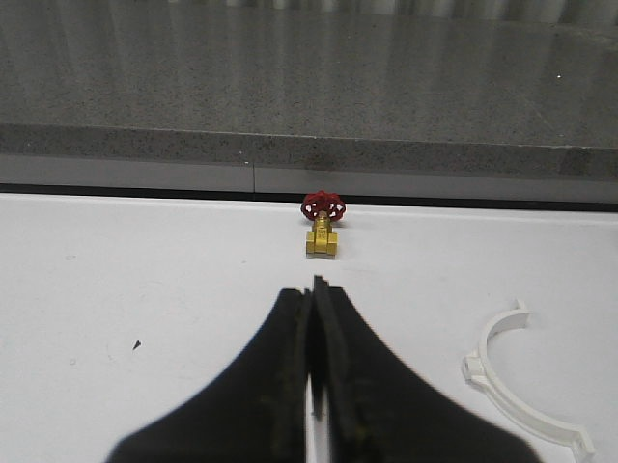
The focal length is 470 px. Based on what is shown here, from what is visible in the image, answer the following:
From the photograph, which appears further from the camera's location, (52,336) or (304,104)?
(304,104)

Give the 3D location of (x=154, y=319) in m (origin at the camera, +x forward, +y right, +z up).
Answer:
(0.445, -0.146, -0.103)

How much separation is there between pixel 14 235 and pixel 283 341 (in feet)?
1.81

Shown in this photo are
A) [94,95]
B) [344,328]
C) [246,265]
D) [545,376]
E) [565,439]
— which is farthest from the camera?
[94,95]

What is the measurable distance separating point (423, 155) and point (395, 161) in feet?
0.11

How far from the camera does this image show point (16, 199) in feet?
1.94

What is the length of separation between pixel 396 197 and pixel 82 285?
1.238ft

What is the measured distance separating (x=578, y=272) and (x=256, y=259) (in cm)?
35.0

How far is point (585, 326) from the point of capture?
0.46 metres

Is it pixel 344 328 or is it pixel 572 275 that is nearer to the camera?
pixel 344 328

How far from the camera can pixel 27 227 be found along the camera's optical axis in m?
0.55

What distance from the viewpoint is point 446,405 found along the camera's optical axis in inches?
2.73

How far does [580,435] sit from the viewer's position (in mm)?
352

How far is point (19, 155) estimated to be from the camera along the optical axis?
575 mm

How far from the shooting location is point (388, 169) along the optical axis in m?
0.58

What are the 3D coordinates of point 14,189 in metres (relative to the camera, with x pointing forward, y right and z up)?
(0.606, -0.375, 0.026)

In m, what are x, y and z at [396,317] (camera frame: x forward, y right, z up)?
(0.459, 0.084, -0.104)

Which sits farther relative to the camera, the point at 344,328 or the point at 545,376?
the point at 545,376

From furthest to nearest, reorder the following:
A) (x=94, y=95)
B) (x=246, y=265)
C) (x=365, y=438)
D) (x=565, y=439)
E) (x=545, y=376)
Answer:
1. (x=94, y=95)
2. (x=246, y=265)
3. (x=545, y=376)
4. (x=565, y=439)
5. (x=365, y=438)

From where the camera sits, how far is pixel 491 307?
475mm

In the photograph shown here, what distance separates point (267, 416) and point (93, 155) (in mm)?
573

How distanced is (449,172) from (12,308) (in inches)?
19.29

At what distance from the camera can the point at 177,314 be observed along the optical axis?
451 mm
